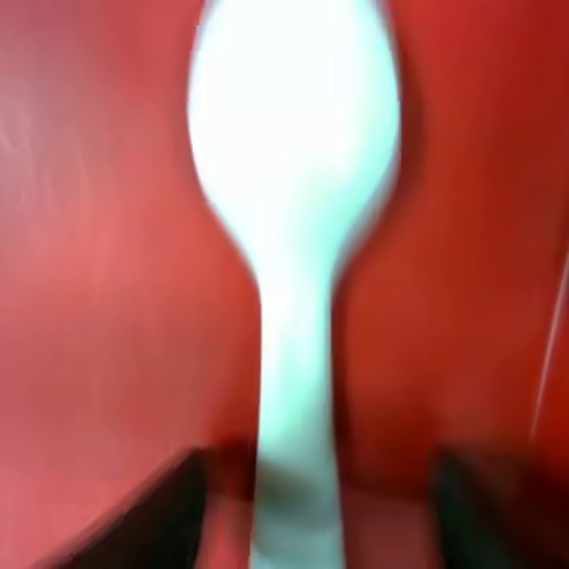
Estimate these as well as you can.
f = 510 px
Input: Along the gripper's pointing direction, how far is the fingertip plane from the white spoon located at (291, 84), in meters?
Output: 0.024 m.
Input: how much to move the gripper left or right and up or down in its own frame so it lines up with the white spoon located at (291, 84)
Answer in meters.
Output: Left 0.005 m, then up 0.066 m.
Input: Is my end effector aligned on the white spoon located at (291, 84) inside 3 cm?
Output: No.
